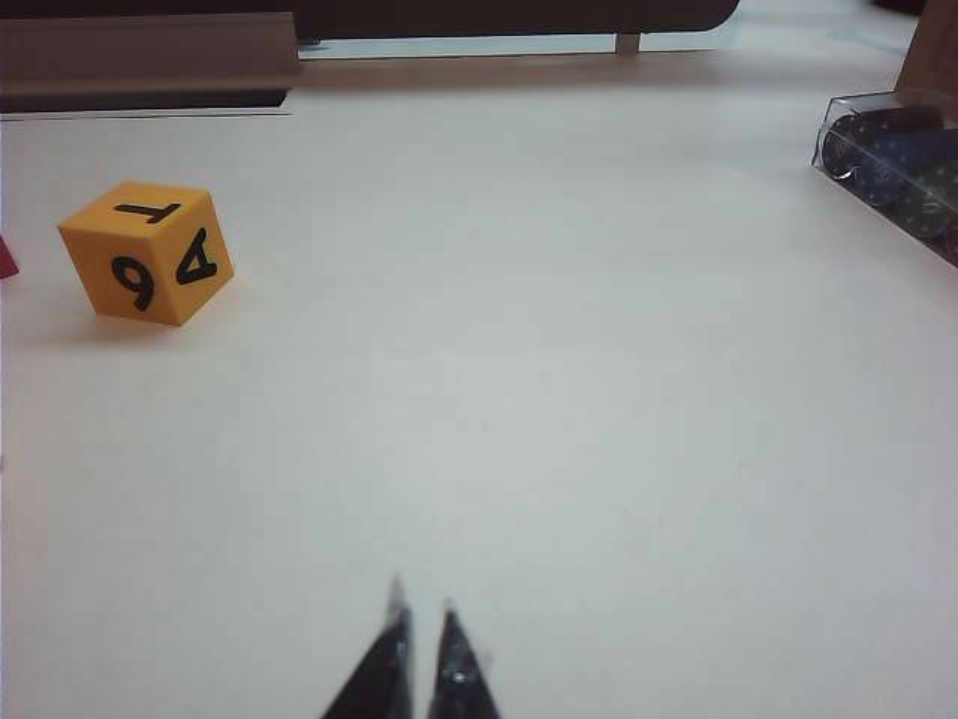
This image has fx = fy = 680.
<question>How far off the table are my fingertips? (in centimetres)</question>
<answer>11.1 cm</answer>
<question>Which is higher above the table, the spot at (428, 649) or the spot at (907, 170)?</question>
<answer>the spot at (907, 170)</answer>
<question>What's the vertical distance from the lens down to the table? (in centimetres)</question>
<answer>20.0 cm</answer>
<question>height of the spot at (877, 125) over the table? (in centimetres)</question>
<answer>4.0 cm</answer>
